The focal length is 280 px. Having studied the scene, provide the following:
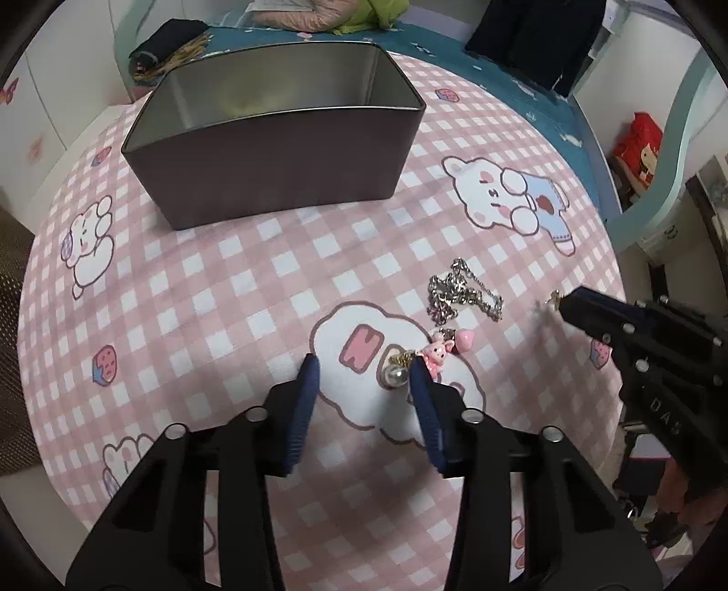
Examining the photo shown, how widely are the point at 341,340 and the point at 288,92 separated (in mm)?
175

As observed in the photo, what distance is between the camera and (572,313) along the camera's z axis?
5.01 inches

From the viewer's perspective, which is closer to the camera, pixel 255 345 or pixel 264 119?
pixel 264 119

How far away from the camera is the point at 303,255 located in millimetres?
145

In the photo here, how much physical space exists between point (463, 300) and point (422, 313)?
0.027 metres

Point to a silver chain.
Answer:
[462, 291]

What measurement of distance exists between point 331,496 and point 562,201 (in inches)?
11.27

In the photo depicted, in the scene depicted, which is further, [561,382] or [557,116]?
[557,116]

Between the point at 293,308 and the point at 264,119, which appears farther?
the point at 293,308

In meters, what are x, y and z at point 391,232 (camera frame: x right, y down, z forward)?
(0.015, -0.034, 0.158)

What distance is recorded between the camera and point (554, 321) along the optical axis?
157 millimetres

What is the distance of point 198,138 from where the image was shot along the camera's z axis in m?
0.088

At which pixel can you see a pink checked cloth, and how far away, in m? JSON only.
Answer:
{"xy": [228, 282], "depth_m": 0.133}

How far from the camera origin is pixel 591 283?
0.176 metres

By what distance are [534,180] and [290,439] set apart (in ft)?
0.861

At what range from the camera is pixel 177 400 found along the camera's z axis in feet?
0.355

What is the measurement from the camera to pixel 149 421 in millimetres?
101

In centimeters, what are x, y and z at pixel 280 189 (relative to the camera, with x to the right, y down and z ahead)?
(-4.4, -5.4, 13.6)

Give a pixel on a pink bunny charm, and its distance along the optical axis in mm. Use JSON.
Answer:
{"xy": [435, 356], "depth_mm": 133}

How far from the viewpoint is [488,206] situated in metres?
0.179

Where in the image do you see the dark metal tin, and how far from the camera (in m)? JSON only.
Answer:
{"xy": [273, 173], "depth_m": 0.124}
